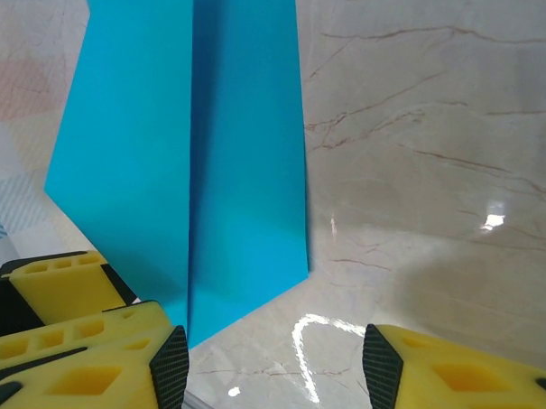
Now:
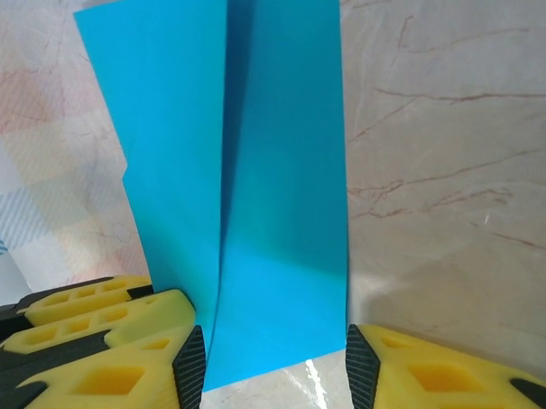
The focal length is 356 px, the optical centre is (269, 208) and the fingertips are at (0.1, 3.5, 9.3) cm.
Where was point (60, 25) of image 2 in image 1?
out of view
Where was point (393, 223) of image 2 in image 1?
[340, 152]
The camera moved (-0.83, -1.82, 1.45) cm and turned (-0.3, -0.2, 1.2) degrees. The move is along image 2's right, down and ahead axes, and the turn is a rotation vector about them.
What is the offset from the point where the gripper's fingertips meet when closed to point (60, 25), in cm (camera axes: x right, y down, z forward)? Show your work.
In image 1: out of view, so can't triangulate
Estimated depth ≈ 13.2 cm
Right of the camera = (x − centre x) × depth / focal length = (60 − 269) × 13.2 / 356 = -7.7 cm
Down from the camera = (y − centre y) × depth / focal length = (25 − 208) × 13.2 / 356 = -6.8 cm
From the fingertips = (right, down, depth) − fingertips = (-7.7, -6.8, 13.2) − (0.1, 3.5, 9.3) = (-7.8, -10.3, 3.9) cm
Would the fingertips close on that exact spot? no
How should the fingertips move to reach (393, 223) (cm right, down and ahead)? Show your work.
In image 1: (340, 152)
Lens distortion: small
Without the rotation = (340, 152) rotated by (0.3, 0.2, -1.2) degrees = (340, 149)
Parallax in y = 149 − 223 = -74 px
Pixels from centre = 149 − 208 = -59 px
Depth = (focal length × move down − pixels from centre × move ahead) / parallax = (356 × (-1.82) − (-59) × 1.45) / (-74) = (-647.92 − (-85.55)) / (-74) = -562.37 / (-74) = 7.6 cm
Right of the camera = (x − centre x) × depth / focal length = (393 − 269) × 7.6 / 356 = 2.6 cm
Down from the camera = (y − centre y) × depth / focal length = (223 − 208) × 7.6 / 356 = 0.3 cm
From the fingertips = (right, down, depth) − fingertips = (2.6, 0.3, 7.6) − (0.1, 3.5, 9.3) = (2.5, -3.2, -1.7) cm
Would the fingertips close on that exact spot? no
